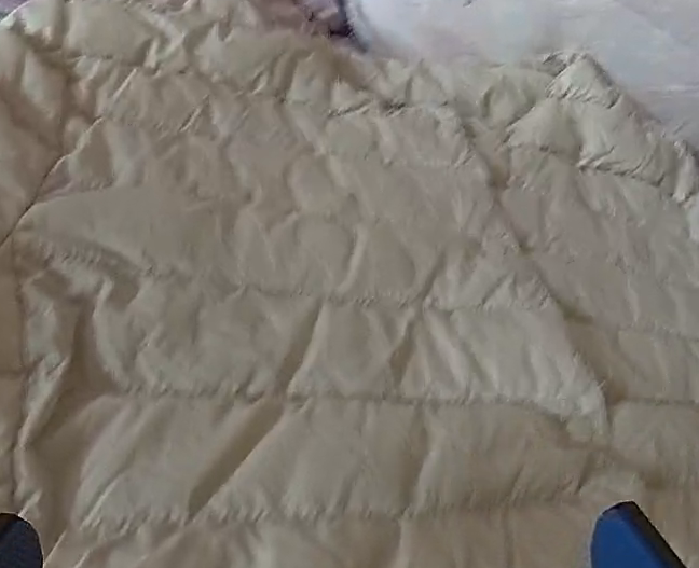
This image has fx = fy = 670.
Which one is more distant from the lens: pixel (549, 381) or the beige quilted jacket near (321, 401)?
Pixel (549, 381)
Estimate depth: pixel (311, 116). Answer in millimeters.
312 mm
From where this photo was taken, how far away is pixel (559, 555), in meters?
0.192 m
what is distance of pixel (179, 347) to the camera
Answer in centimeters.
20.1 cm
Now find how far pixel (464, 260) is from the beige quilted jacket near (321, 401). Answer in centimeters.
10.1 cm
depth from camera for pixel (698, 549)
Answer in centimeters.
21.5 cm
